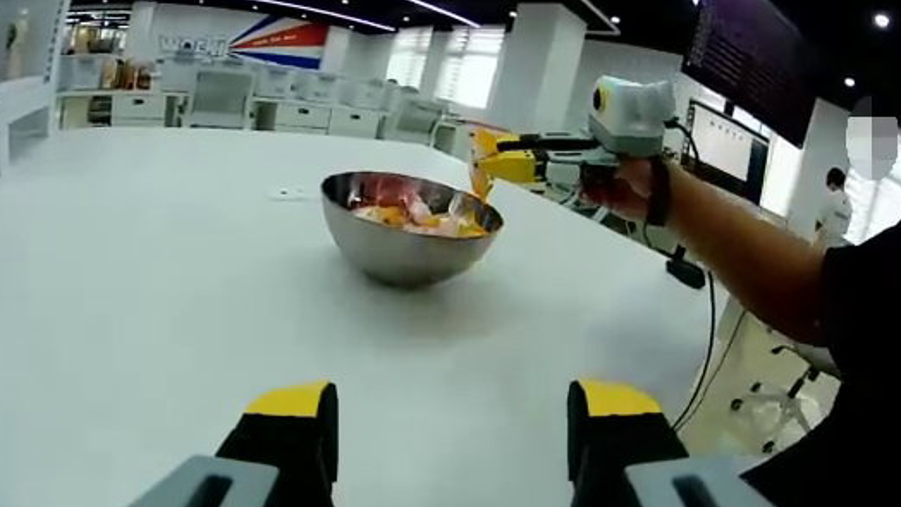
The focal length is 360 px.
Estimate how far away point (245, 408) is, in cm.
18.0
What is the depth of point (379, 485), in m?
0.16
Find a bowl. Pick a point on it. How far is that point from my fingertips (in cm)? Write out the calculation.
Where the fingertips would meet: pixel (446, 352), depth ≈ 12.4 cm
Bowl: pixel (394, 256), depth ≈ 31.7 cm
Forward = object depth − fingertip depth = 31.7 − 12.4 = 19.3 cm
Right of the fingertips ≈ -4.9 cm
Down from the fingertips ≈ -1.2 cm
Straight-line distance = √(forward² + right² + down²) = √(19.3² + (-4.9)² + (-1.2)²) = 19.9 cm
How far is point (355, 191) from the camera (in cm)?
43.6
